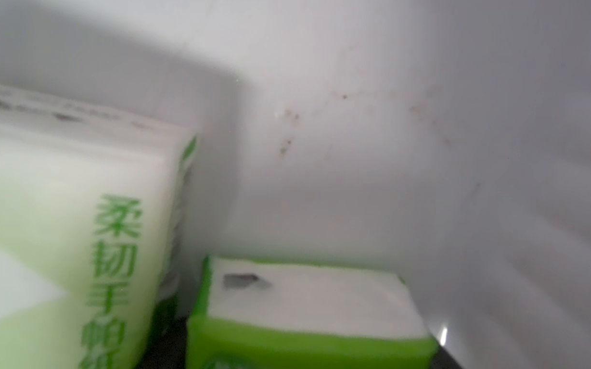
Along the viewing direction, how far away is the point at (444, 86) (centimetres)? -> 8.1 cm.
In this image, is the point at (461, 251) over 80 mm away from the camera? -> Yes.
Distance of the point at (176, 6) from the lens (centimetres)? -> 6.4 cm.
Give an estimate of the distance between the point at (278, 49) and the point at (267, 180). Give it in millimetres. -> 31 mm.
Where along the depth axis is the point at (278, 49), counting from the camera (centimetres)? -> 7.2 cm.
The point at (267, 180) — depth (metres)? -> 0.086 m.
